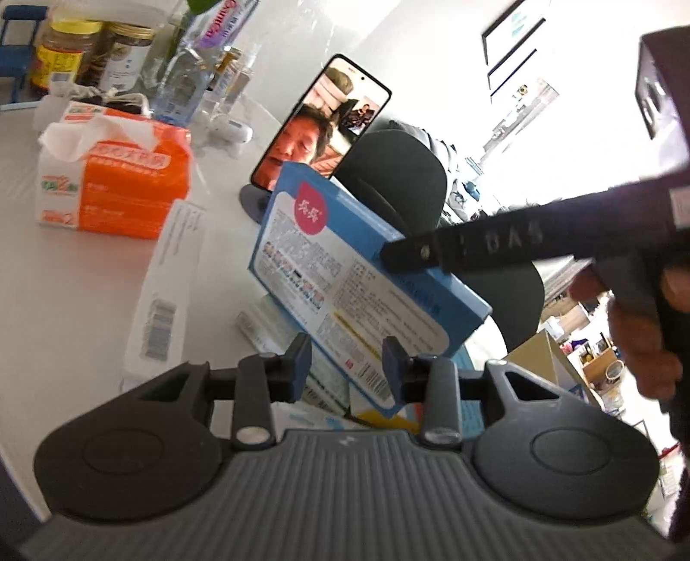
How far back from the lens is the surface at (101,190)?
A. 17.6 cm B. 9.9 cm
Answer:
A
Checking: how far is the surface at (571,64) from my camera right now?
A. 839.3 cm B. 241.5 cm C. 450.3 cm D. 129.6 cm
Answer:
B
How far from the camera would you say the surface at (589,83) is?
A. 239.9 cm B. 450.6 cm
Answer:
A
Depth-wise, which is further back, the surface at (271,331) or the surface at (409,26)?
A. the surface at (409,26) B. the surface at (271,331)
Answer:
A
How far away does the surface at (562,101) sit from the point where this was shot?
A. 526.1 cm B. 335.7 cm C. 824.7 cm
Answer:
B
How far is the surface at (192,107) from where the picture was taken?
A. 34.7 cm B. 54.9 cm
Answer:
A
